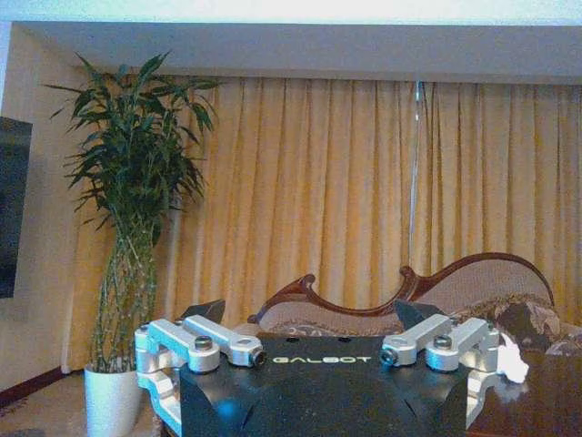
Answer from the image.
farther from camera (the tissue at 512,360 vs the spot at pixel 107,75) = spot at pixel 107,75
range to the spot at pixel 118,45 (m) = 2.3
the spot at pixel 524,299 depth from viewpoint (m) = 1.8
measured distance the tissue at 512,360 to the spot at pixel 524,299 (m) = 1.3
